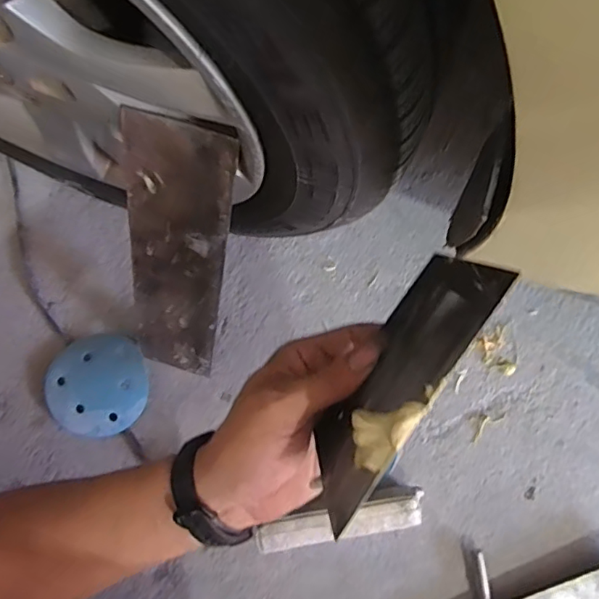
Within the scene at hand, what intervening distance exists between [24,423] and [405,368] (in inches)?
19.84

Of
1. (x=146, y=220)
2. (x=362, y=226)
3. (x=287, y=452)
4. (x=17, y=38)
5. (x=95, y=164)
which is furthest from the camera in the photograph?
(x=362, y=226)

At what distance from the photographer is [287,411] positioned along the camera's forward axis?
0.944 ft

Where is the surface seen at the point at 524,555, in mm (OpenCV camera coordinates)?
(244, 277, 598)

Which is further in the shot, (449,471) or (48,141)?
(449,471)

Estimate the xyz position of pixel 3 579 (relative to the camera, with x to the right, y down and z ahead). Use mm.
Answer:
(-178, 168, 342)

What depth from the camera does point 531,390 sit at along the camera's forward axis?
64.0 cm

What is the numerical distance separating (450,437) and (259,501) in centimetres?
37.3

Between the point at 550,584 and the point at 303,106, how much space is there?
56.1 cm

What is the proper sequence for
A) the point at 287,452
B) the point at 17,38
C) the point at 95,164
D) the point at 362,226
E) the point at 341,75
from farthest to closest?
1. the point at 362,226
2. the point at 95,164
3. the point at 17,38
4. the point at 287,452
5. the point at 341,75

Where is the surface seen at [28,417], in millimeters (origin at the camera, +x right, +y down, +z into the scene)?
(-297, 129, 618)

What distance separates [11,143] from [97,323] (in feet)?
0.70

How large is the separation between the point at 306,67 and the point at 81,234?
49.6 centimetres

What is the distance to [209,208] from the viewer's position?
1.444 feet

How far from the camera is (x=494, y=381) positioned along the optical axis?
2.100ft

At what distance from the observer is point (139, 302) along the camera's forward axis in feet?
1.84

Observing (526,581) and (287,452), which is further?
(526,581)

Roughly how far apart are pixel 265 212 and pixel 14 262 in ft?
1.18

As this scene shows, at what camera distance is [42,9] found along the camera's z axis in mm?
334

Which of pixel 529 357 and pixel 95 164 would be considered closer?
pixel 95 164

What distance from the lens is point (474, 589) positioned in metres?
0.59

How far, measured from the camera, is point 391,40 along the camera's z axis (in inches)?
9.96

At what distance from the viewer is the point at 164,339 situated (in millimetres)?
595
